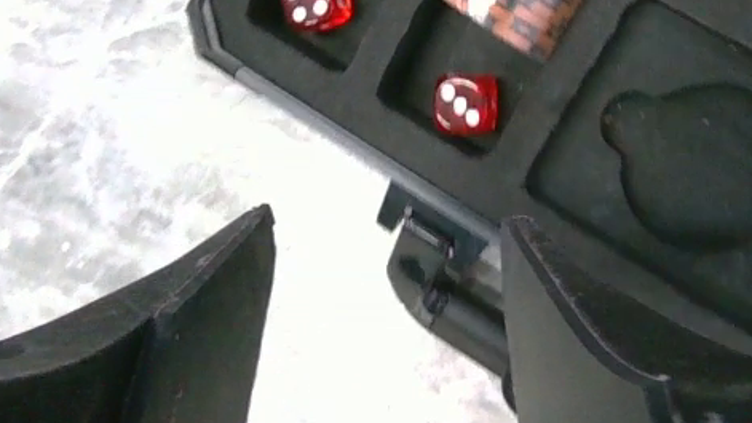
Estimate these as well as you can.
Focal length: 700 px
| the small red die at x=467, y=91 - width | 0.8 inches. |
